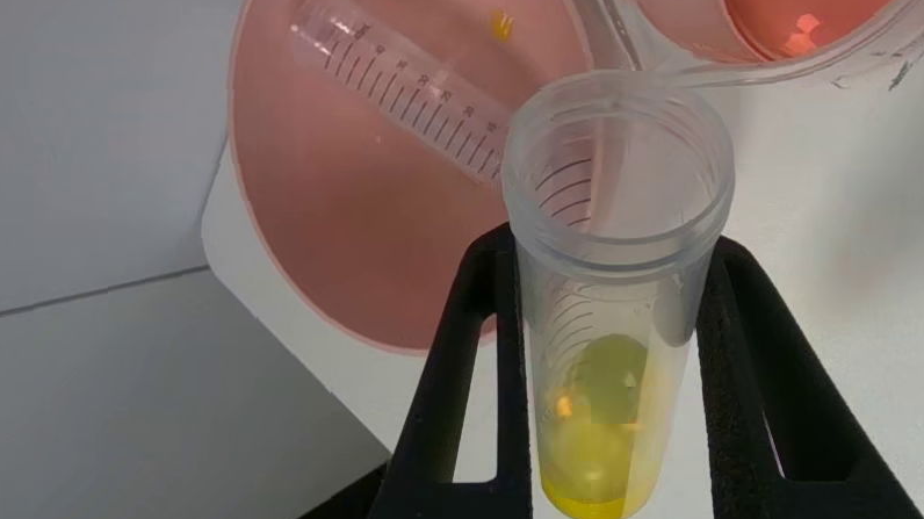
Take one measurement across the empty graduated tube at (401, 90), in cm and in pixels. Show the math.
Actual size: about 2.7 cm
Edge pixels: (384, 116), (428, 54)
Size in the image = sqrt((428 - 384)^2 + (116 - 54)^2) = 76 px
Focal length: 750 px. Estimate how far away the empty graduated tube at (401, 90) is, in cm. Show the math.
Depth = focal length * actual size / size in the image = 750 * 2.7 / 76 = 26.6 cm
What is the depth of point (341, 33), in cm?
26.1
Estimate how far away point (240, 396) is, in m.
0.567
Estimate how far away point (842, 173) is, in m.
0.248
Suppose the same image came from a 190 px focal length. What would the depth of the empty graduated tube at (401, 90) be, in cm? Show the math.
Depth = focal length * actual size / size in the image = 190 * 2.7 / 76 = 6.8 cm
